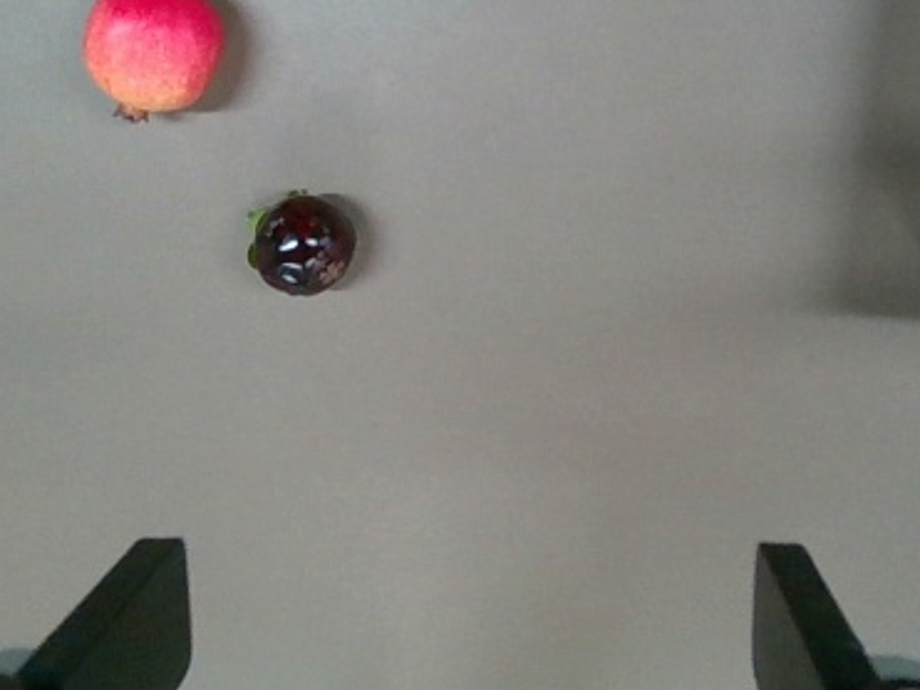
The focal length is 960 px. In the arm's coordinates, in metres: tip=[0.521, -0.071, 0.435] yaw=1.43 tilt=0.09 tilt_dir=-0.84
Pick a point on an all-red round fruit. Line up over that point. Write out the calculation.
All-red round fruit: pixel (152, 38)
Spot straight below the gripper: (558, 215)
Gap right in the picture: about -0.219 m
Gap up in the picture: about 0.110 m
Picture right, in the arm's axes = (cos(yaw), sin(yaw)) = (cos(1.43), sin(1.43)) = (0.140, 0.990)
Picture up, in the arm's axes = (-sin(yaw), cos(yaw)) = (-0.990, 0.140)
Move = gap right * picture right + gap up * picture up = -0.219 * (0.140, 0.990) + 0.110 * (-0.990, 0.140) = (-0.140, -0.201) m
Goal = tip + move = (0.521, -0.071) + (-0.140, -0.201) = (0.381, -0.272) m
Distance to move = sqrt((-0.140)^2 + (-0.201)^2) = 0.245 m
Lined up to begin with (within 0.02 m)? 0.245 >= 0.02, so no
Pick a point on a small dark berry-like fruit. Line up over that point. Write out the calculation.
Small dark berry-like fruit: pixel (306, 241)
Spot straight below the gripper: (558, 215)
Gap right in the picture: about -0.146 m
Gap up in the picture: about -0.008 m
Picture right, in the arm's axes = (cos(yaw), sin(yaw)) = (cos(1.43), sin(1.43)) = (0.140, 0.990)
Picture up, in the arm's axes = (-sin(yaw), cos(yaw)) = (-0.990, 0.140)
Move = gap right * picture right + gap up * picture up = -0.146 * (0.140, 0.990) + (-0.008) * (-0.990, 0.140) = (-0.013, -0.146) m
Goal = tip + move = (0.521, -0.071) + (-0.013, -0.146) = (0.508, -0.217) m
Distance to move = sqrt((-0.013)^2 + (-0.146)^2) = 0.147 m
Lined up to begin with (within 0.02 m)? 0.147 >= 0.02, so no
